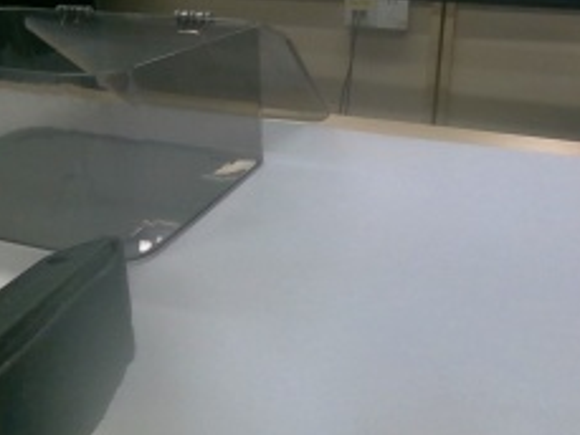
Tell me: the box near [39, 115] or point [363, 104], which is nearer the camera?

the box near [39, 115]

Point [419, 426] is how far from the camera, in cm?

about 18.9 centimetres

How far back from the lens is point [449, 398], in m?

about 0.199 metres

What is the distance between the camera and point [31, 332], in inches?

about 2.7 inches

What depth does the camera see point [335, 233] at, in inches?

about 12.2 inches

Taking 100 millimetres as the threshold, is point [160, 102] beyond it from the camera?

yes

